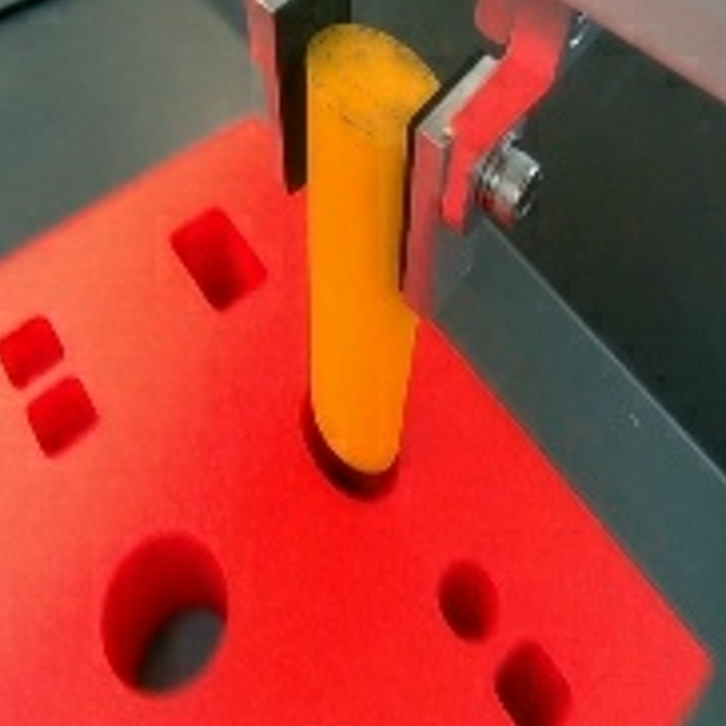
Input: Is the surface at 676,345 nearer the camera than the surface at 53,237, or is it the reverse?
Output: the surface at 53,237
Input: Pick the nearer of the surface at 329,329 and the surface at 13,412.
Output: the surface at 329,329
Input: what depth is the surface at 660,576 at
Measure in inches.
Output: around 9.8 inches
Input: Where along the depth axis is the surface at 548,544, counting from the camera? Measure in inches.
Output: around 7.7 inches
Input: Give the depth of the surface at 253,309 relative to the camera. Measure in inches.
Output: around 8.9 inches
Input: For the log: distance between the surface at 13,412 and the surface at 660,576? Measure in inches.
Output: around 9.5 inches
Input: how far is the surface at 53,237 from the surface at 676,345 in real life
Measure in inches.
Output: around 10.2 inches
